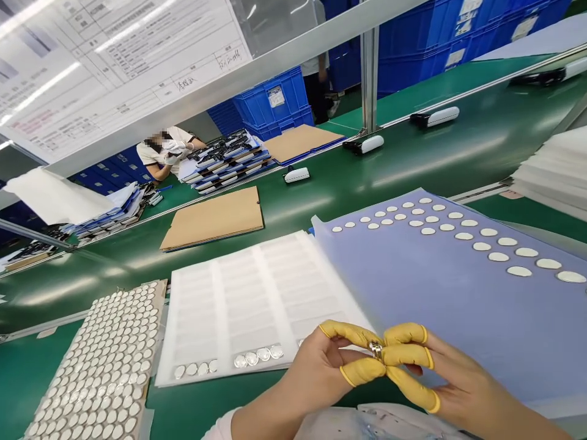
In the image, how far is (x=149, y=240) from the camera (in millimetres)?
1345

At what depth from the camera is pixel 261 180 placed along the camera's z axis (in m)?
1.040

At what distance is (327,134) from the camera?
1.884m

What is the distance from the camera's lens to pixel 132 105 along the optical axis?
0.589 feet

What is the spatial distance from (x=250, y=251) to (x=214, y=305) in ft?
0.732

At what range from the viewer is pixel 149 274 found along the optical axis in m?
1.363

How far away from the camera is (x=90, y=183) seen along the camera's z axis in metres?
3.058

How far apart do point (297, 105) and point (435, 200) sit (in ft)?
3.931

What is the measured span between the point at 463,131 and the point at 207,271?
4.383 feet

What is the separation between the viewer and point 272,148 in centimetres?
202.8

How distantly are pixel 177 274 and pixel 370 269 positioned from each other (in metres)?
0.583

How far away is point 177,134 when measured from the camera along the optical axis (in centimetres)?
114.7

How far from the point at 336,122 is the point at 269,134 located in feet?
1.426

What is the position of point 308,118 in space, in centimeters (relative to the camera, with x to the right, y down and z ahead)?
(9.6, -96.4, 143.7)

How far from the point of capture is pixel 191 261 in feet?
4.418

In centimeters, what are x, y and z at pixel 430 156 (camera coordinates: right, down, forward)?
(59.5, -38.4, 104.9)

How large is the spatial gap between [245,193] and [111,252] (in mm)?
1409

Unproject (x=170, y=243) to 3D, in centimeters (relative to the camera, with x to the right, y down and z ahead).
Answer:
(-55.1, 14.4, 76.4)
